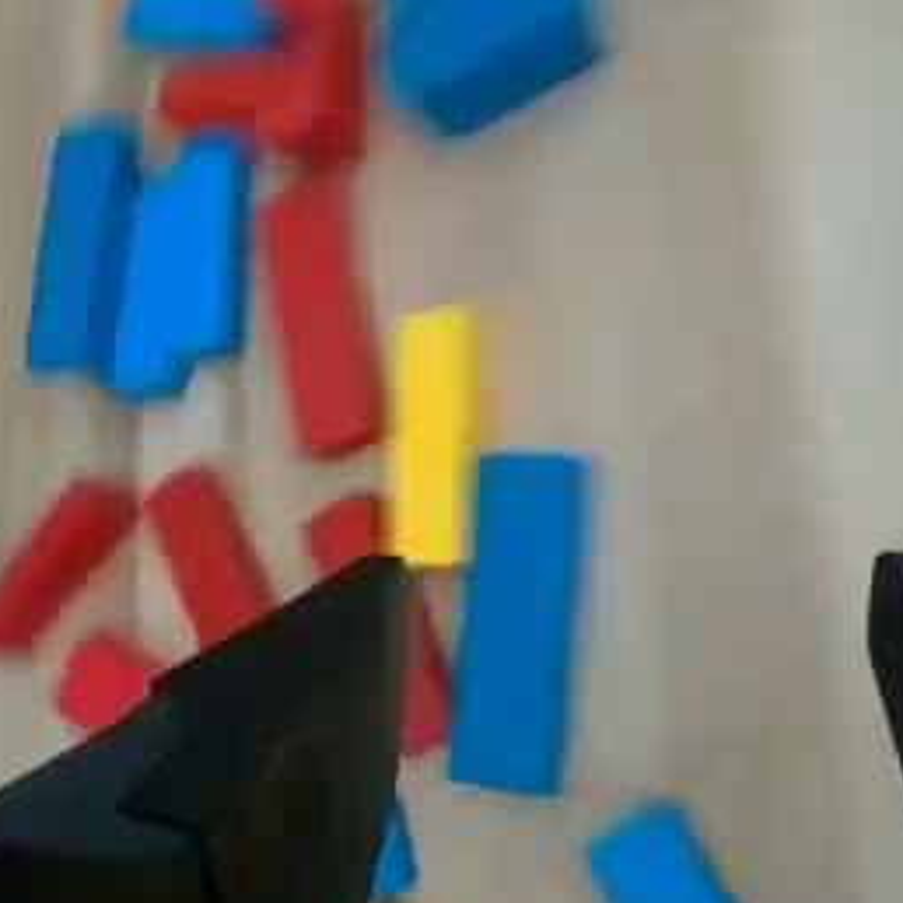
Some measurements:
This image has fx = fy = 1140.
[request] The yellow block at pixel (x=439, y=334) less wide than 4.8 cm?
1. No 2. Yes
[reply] 2. Yes
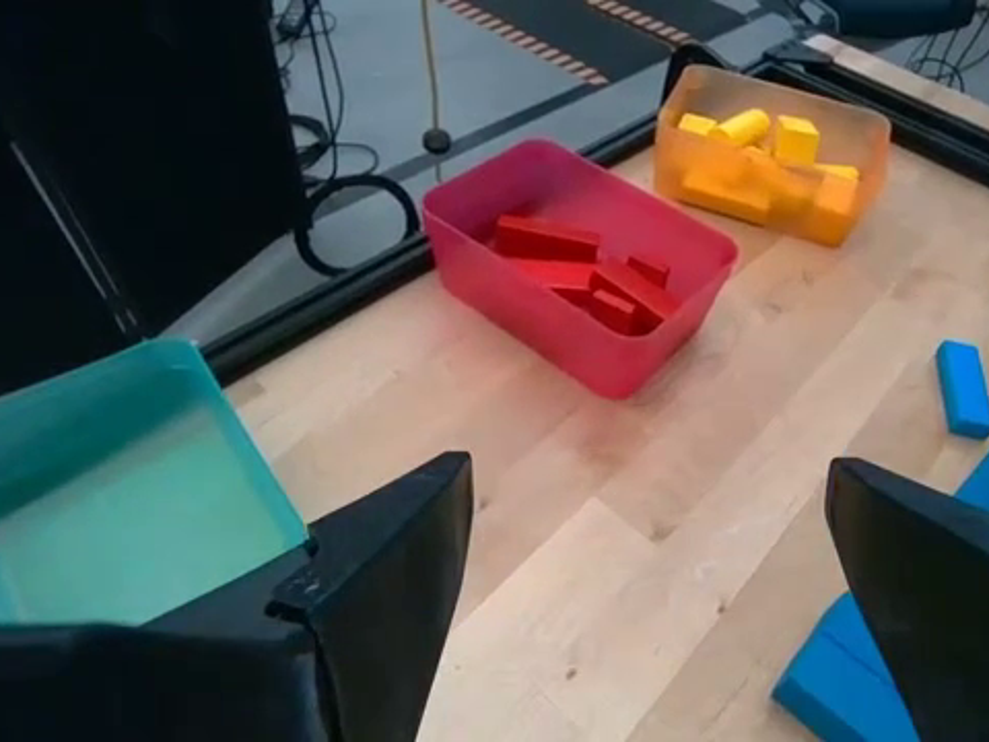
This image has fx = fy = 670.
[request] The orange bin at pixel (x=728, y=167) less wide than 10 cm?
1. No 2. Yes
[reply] 1. No
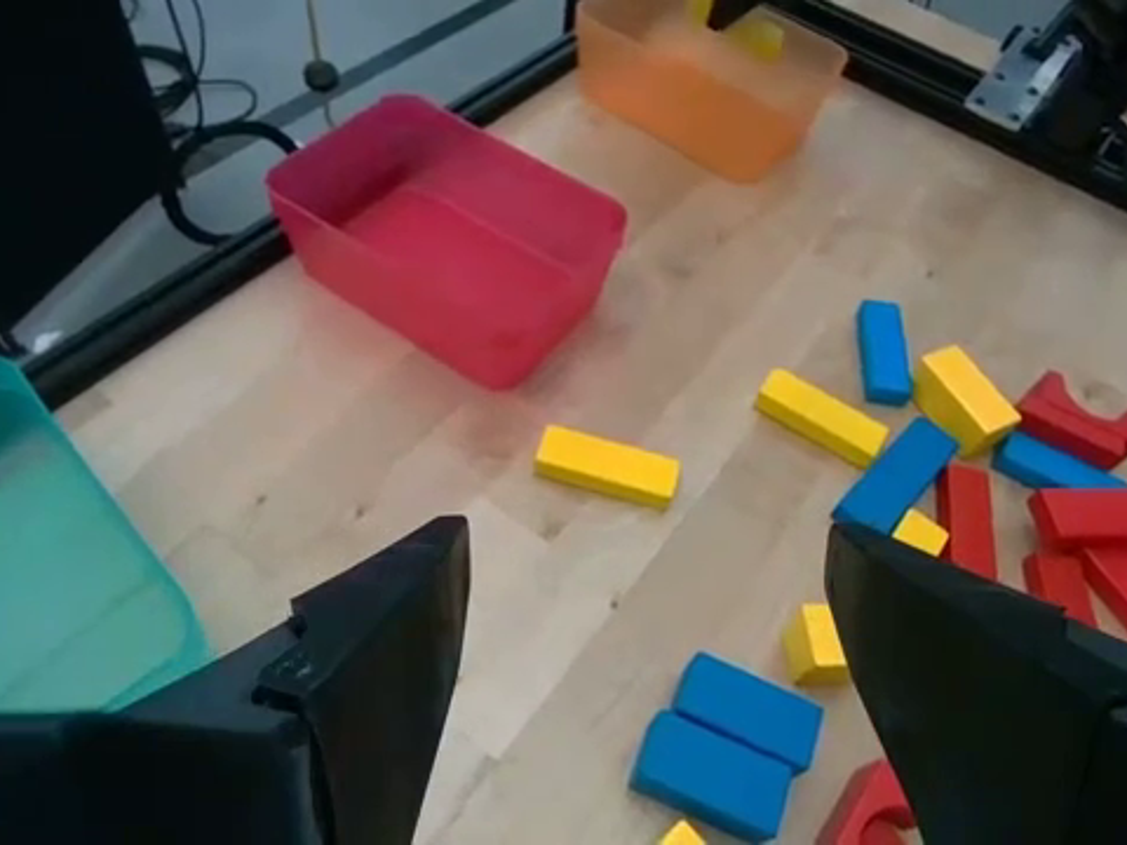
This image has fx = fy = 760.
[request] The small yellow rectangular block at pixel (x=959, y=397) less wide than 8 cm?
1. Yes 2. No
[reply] 1. Yes
